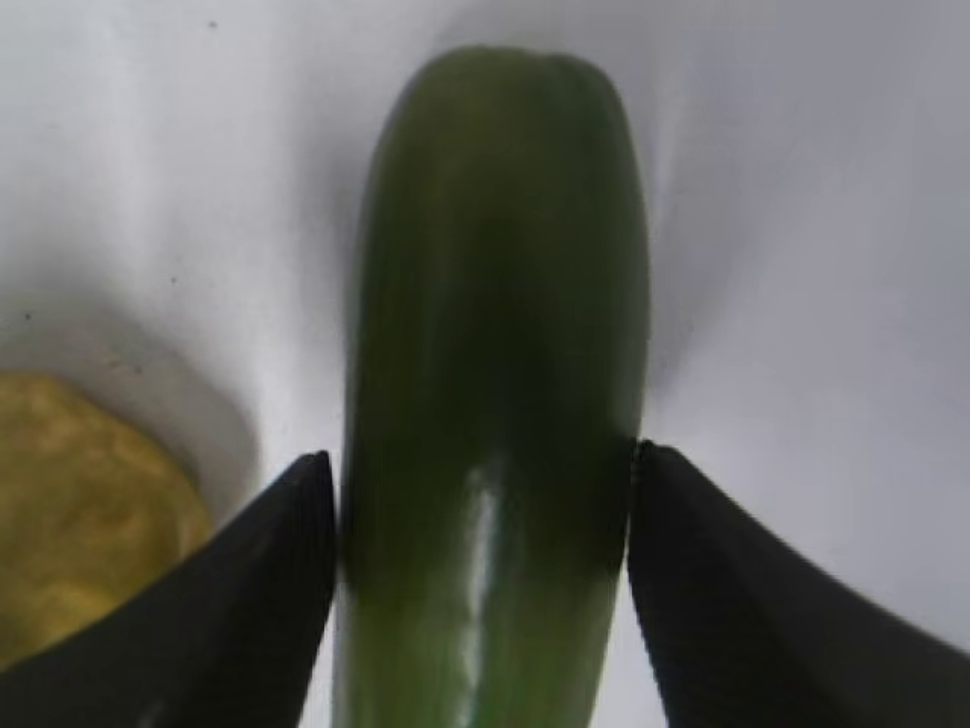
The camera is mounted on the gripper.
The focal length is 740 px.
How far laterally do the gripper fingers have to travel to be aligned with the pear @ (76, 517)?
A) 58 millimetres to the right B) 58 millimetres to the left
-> B
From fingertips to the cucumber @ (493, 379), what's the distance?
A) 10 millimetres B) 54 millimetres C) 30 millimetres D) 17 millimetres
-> C
